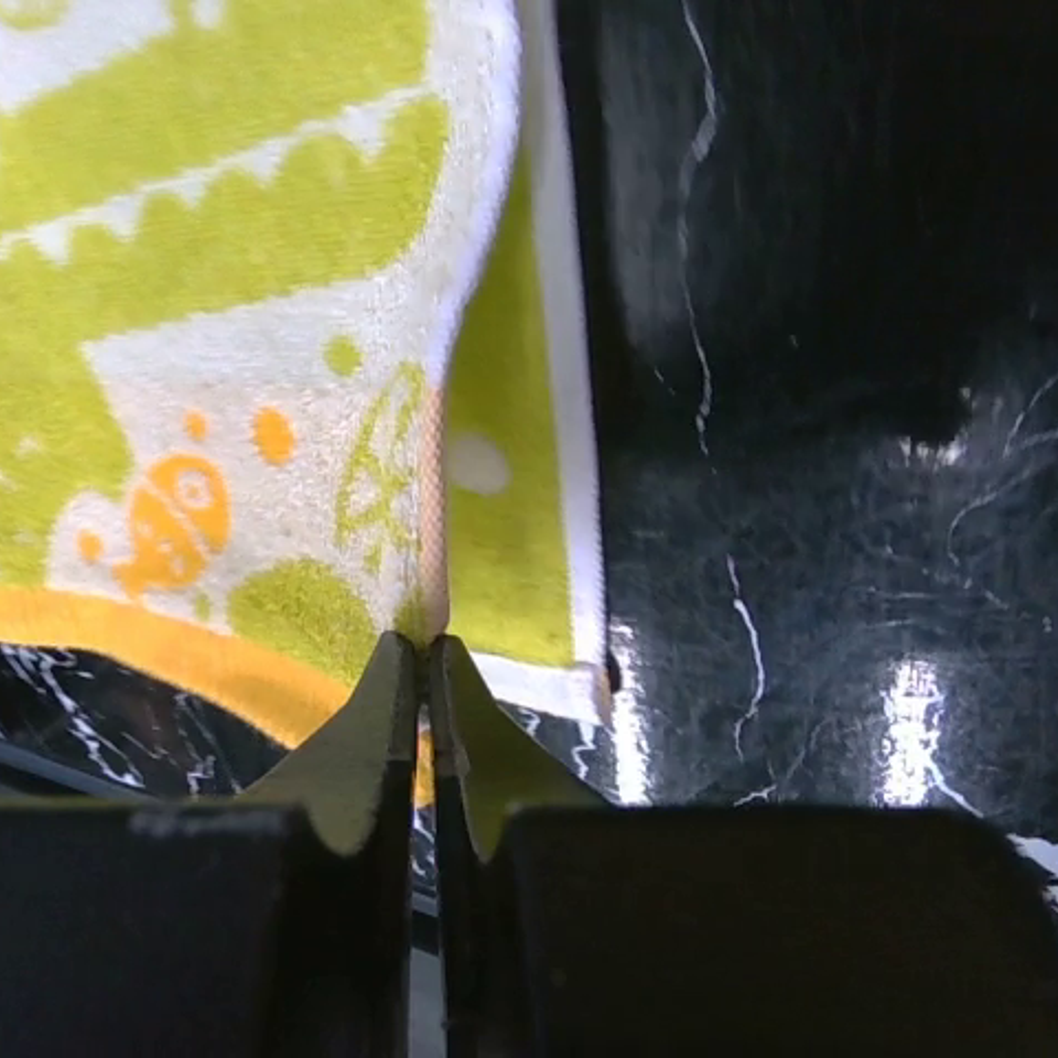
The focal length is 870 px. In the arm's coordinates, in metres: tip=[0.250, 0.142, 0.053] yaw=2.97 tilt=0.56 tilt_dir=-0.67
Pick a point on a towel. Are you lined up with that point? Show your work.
Towel: pixel (95, 292)
Where the gripper would land: (519, 533)
Offset right in the picture ≈ -0.091 m
Offset up in the picture ≈ 0.042 m
Picture right, in the arm's axes = (cos(yaw), sin(yaw)) = (cos(2.97), sin(2.97)) = (-0.985, 0.171)
Picture up, in the arm's axes = (-sin(yaw), cos(yaw)) = (-0.171, -0.985)
Move = offset right × picture right + offset up × picture up = -0.091 × (-0.985, 0.171) + 0.042 × (-0.171, -0.985) = (0.082, -0.057) m
Target = tip + move = (0.250, 0.142) + (0.082, -0.057) = (0.332, 0.085) m
Length of the move = √(0.082² + (-0.057)²) = 0.100 m
Lined up (within 0.02 m)? 0.100 ≥ 0.02, so no
